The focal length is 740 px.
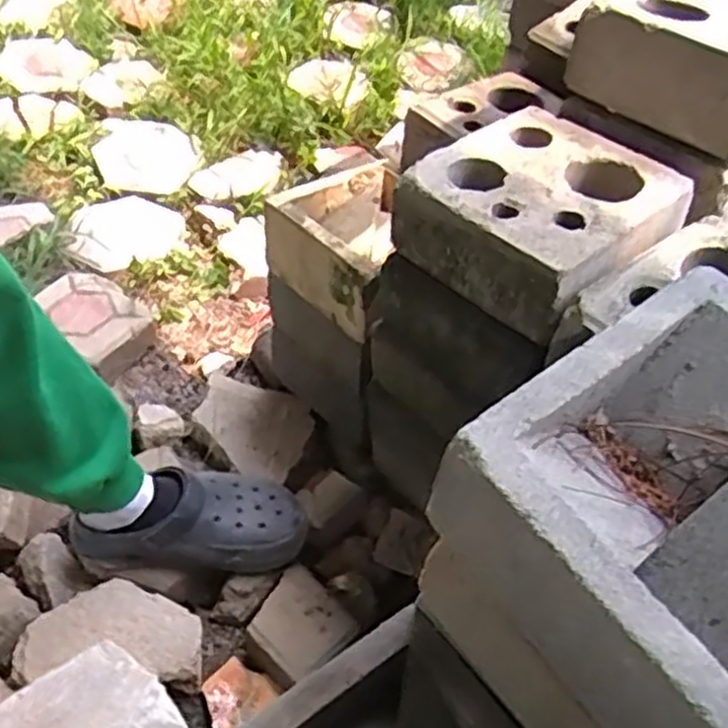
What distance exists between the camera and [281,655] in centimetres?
82.7

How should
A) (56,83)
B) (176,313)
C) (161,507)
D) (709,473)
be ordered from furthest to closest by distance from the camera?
(56,83) > (176,313) > (161,507) > (709,473)

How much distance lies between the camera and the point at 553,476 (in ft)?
1.140

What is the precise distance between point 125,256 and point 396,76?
0.749 m

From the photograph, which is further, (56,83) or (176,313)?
(56,83)

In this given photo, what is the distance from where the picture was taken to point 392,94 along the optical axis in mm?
1619

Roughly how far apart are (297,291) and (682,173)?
0.456m

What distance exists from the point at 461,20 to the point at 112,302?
3.695 feet

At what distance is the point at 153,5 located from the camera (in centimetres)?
176.7

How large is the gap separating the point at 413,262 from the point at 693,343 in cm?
34.7

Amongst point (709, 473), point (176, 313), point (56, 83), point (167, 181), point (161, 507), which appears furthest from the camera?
point (56, 83)

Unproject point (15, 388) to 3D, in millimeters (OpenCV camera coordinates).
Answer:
(-286, 20, 614)

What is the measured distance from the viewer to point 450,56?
1638 millimetres

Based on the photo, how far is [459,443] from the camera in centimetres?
35.4

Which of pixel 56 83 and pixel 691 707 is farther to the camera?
pixel 56 83

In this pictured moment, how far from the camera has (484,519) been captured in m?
0.361

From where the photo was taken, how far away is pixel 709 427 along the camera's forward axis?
1.298 ft

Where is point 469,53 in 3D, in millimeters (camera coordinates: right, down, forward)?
(233, -688, 1648)

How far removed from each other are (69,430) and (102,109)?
1054 mm

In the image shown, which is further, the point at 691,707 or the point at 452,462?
the point at 452,462

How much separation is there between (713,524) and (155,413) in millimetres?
834

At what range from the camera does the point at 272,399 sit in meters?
1.071

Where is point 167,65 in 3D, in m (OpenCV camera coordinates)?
(-0.413, -0.626, 1.567)
